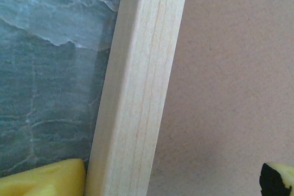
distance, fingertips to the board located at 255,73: 9.2 centimeters
